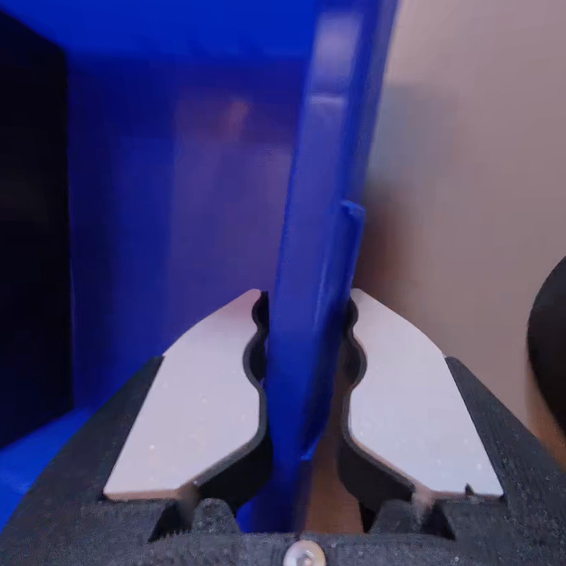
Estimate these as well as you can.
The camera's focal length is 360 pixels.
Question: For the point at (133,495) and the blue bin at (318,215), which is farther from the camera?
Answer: blue bin at (318,215)

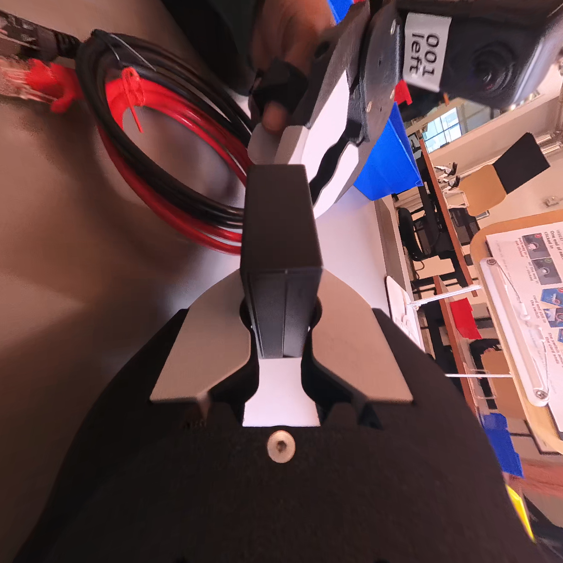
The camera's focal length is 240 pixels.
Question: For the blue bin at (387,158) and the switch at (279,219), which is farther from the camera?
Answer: blue bin

